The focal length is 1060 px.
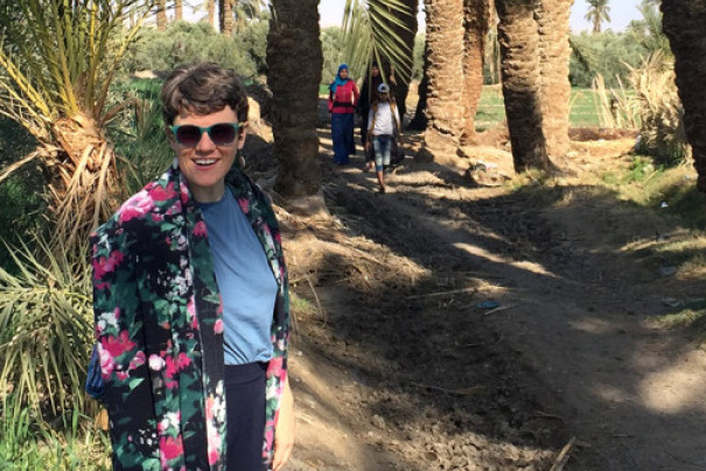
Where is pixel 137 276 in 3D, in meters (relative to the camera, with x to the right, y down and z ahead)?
(-0.56, 0.11, 2.72)

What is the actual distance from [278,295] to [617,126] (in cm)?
1997

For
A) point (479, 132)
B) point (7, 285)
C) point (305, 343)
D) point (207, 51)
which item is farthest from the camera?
point (207, 51)

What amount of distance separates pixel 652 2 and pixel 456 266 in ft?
92.5

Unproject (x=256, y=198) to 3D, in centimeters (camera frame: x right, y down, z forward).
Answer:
(-28, -11, 312)

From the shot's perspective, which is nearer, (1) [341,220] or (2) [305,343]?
(2) [305,343]

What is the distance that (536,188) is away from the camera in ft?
50.5

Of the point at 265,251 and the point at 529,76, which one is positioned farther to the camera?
the point at 529,76

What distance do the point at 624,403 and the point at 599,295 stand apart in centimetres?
292

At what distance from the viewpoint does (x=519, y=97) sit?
51.8ft

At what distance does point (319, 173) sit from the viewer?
1130cm

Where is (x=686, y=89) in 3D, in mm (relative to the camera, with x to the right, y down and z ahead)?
(2461, -1077, 7849)

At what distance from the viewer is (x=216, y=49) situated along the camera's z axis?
34834mm

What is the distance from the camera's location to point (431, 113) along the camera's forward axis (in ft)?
65.2

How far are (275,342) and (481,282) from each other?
7358 millimetres

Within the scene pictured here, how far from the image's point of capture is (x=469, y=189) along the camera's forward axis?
1667 cm

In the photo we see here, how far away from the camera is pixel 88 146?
621cm

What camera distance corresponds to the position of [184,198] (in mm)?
2819

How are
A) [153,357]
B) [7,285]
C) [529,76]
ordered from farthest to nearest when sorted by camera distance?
[529,76], [7,285], [153,357]

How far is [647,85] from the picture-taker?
17.7 metres

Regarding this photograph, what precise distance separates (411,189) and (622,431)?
10173 mm

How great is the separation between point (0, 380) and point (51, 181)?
4.98 feet

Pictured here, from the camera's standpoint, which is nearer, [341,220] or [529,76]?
[341,220]
